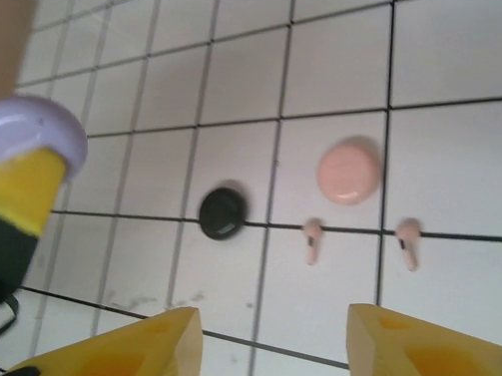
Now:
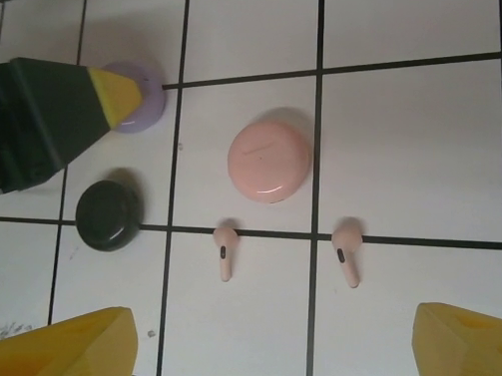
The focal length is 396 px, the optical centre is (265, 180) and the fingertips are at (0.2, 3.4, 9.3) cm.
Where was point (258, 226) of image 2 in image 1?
[338, 224]
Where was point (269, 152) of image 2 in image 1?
[348, 168]
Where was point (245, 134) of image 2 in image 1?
[329, 154]
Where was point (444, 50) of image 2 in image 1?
[488, 89]
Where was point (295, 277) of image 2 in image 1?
[366, 263]
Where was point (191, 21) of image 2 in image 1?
[290, 72]
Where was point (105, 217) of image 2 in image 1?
[220, 215]
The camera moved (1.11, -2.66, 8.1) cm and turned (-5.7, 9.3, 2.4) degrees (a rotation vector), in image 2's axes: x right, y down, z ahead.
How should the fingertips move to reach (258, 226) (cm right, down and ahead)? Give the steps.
In image 1: (338, 224)
Lens distortion: small
Corrected for the turn = (338, 224) rotated by (5.7, -9.3, -2.4) degrees = (274, 182)
Parallax in y = 182 - 226 = -44 px
Pixels from centre = 182 - 180 = 2 px
Depth = (focal length * move down - pixels from centre * move ahead) / parallax = (396 * (-2.66) - 2 * 8.1) / (-44) = (-1053.36 - 16.2) / (-44) = -1069.56 / (-44) = 24.3 cm
Right of the camera = (x - centre x) * depth / focal length = (258 - 265) * 24.3 / 396 = -0.4 cm
Down from the camera = (y - centre y) * depth / focal length = (226 - 180) * 24.3 / 396 = 2.8 cm
Offset = (right, down, depth) - fingertips = (-0.4, 2.8, 24.3) - (0.2, 3.4, 9.3) = (-0.6, -0.6, 15.0) cm
Between the fingers? no
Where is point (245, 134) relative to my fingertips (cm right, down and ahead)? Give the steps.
In image 1: (329, 154)
Lens distortion: small
Corrected for the turn = (329, 154) rotated by (5.7, -9.3, -2.4) degrees = (263, 113)
Parallax in y = 113 - 134 = -21 px
Pixels from centre = 113 - 180 = -67 px
Depth = (focal length * move down - pixels from centre * move ahead) / parallax = (396 * (-2.66) - (-67) * 8.1) / (-21) = (-1053.36 - (-542.7)) / (-21) = -510.66 / (-21) = 24.3 cm
Right of the camera = (x - centre x) * depth / focal length = (245 - 265) * 24.3 / 396 = -1.2 cm
Down from the camera = (y - centre y) * depth / focal length = (134 - 180) * 24.3 / 396 = -2.8 cm
Offset = (right, down, depth) - fingertips = (-1.2, -2.8, 24.3) - (0.2, 3.4, 9.3) = (-1.4, -6.2, 15.0) cm
Between the fingers? no
